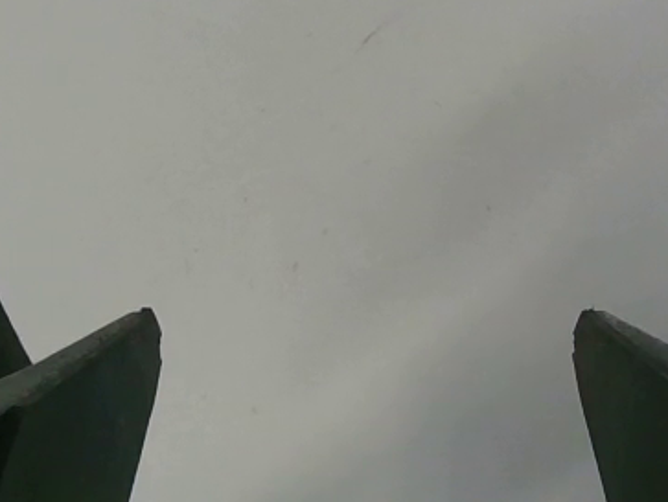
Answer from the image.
Estimate the camera's range to the spot at (405, 111). In cm, please. Tell me briefly.
About 31.5 cm.
Could you estimate how far the spot at (115, 296) is from the camera in cm? Answer in a sentence.
The depth is 34.6 cm.
What's the range from the camera to the spot at (541, 416) in cm? Tell me briefly.
27.9 cm or so.
What's the camera depth reading for the spot at (194, 473) in cm? Answer in a sentence.
Its depth is about 32.1 cm.
Farther one, the spot at (183, 501) or the spot at (613, 353)? Answer in a sentence.
The spot at (183, 501) is the more distant one.
